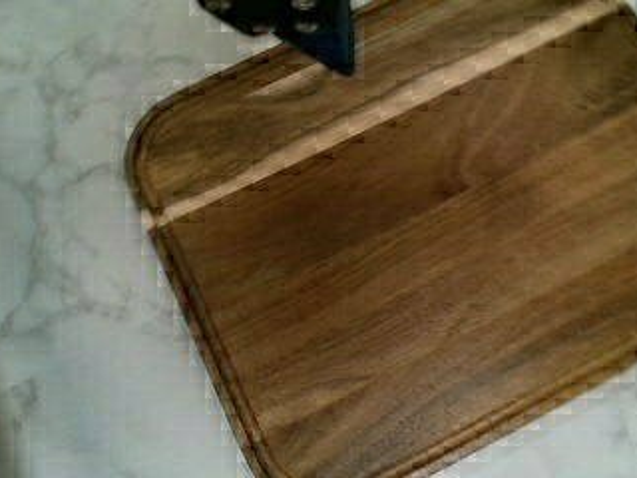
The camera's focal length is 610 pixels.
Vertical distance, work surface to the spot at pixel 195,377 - 0 mm.
